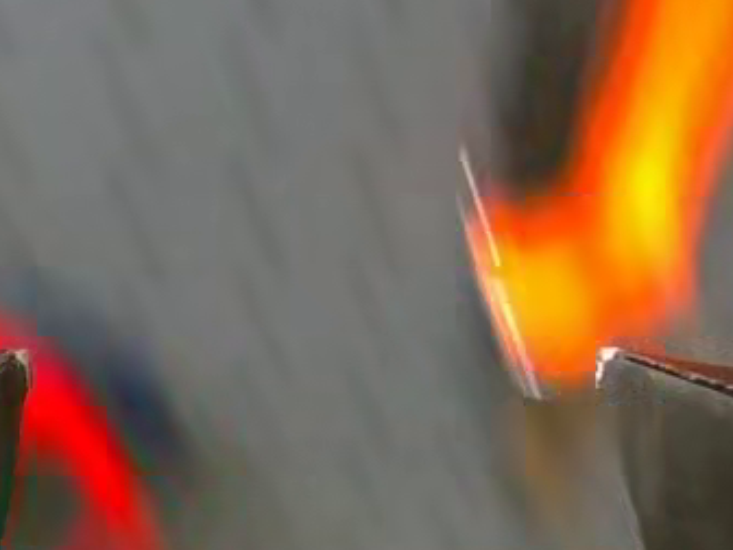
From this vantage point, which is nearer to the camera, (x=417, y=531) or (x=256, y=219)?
(x=256, y=219)

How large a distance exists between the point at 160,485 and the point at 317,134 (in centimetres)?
9.0

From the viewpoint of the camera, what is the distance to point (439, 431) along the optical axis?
0.212 meters

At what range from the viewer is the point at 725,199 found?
0.675ft

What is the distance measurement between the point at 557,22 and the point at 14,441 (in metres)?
0.132

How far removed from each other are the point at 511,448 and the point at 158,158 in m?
0.115

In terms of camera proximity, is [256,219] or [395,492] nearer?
[256,219]

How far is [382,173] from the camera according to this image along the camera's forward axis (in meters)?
0.180

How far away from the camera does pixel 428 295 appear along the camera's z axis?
0.640 feet

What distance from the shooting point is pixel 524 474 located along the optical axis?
8.85 inches

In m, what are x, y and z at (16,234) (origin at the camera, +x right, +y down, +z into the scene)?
(-0.069, -0.008, 0.164)

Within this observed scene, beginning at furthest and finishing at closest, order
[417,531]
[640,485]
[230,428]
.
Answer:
[417,531], [230,428], [640,485]

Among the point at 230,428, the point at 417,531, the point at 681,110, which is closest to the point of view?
the point at 681,110

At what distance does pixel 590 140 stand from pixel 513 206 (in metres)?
0.020

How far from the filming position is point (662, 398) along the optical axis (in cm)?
9.7

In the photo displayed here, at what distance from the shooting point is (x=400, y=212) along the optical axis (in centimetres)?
18.5

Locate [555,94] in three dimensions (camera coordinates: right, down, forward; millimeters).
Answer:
(38, -37, 183)

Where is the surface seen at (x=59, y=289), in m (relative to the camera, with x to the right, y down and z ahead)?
(-0.063, 0.003, 0.171)

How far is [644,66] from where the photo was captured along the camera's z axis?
172mm

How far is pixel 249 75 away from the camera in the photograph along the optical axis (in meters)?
0.165

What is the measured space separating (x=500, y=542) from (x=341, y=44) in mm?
139

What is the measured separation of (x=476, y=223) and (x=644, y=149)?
36 millimetres

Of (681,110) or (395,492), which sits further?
(395,492)
